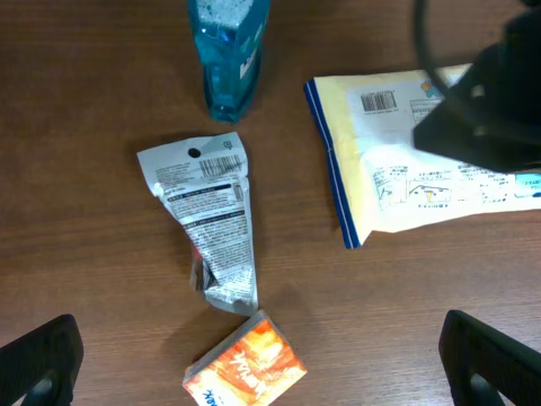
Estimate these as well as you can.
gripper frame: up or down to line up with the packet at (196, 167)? down
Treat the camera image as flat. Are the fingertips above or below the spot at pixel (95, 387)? above
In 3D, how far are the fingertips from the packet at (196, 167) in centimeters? 18.8 cm
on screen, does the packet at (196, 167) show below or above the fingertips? above
